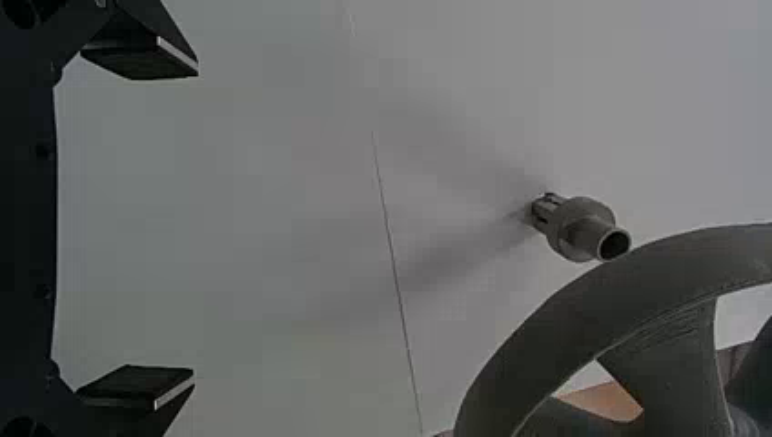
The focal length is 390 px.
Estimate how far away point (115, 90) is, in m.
0.370
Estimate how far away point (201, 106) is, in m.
0.386
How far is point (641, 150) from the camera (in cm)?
48.3
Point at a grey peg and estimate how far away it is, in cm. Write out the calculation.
Position in the image: (583, 228)
Opposite edges: (580, 197), (580, 261)
Size in the image = 261 - 197 = 64 px
True size ≈ 6.6 cm
Depth = focal length × true size / size in the image = 390 × 6.6 / 64 = 40.2 cm
